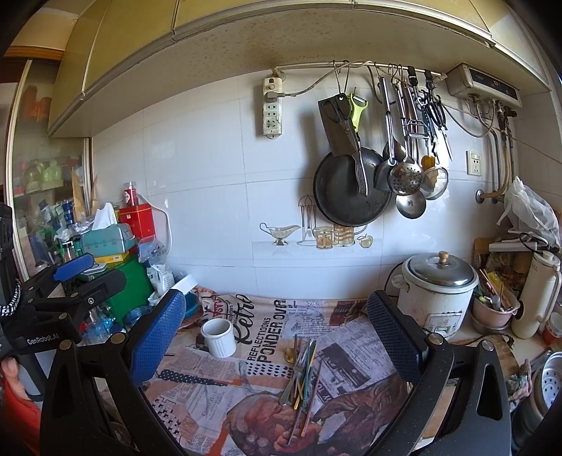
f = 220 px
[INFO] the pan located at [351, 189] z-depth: 21.7 inches
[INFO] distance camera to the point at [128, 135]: 28.4 inches
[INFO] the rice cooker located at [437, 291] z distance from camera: 16.1 inches
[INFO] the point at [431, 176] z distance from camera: 19.0 inches
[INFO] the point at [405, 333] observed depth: 2.9 inches
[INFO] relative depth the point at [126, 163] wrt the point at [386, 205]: 7.0 inches
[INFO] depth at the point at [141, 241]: 27.0 inches
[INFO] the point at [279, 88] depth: 21.5 inches
